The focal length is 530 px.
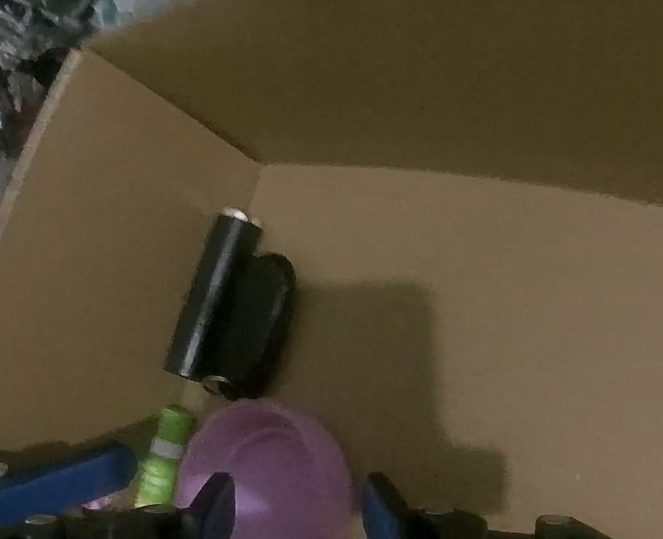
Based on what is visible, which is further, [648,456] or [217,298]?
[217,298]

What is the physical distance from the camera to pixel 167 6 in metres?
0.157

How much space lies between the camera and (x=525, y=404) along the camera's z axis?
16.8 centimetres

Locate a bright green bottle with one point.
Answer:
(166, 454)

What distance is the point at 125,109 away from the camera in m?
0.209

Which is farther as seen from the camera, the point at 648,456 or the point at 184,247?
the point at 184,247

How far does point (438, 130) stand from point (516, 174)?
0.112 ft

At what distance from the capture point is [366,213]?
0.743 ft

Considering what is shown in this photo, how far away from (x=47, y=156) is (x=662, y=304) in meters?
0.225

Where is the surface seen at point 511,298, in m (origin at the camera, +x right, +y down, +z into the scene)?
(0.063, 0.009, 0.183)

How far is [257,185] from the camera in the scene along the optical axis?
0.267 metres

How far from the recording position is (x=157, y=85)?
0.210 meters

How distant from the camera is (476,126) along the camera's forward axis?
6.69 inches

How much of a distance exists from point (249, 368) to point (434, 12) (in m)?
0.151

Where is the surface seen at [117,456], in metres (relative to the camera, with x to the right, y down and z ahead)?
(-0.073, 0.062, 0.166)

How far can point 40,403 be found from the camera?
7.54 inches

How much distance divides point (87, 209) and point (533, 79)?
6.61 inches

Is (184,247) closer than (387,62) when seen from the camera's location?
No
